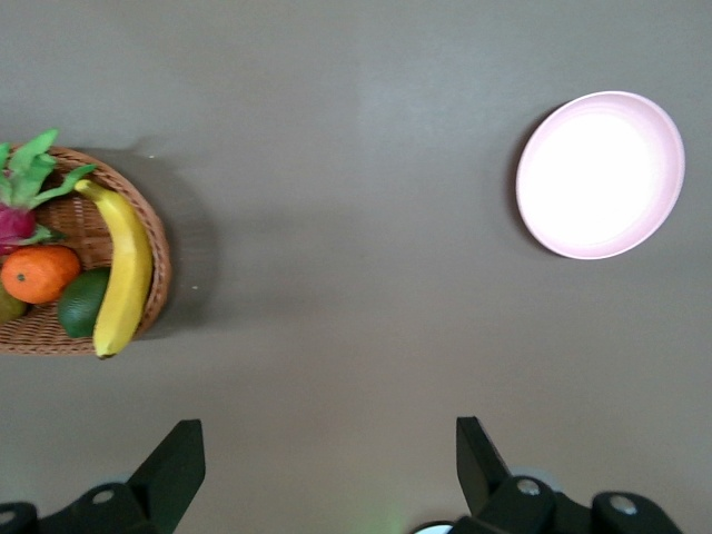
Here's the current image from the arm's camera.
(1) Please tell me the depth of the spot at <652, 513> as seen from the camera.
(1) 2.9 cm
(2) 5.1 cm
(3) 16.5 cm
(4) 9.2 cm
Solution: 4
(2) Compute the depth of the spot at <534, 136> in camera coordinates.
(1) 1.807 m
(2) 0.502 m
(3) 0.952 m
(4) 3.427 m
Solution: 2
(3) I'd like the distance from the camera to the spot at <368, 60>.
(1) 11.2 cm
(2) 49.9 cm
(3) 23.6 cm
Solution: 2
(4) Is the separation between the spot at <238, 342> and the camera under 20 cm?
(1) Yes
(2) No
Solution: 2
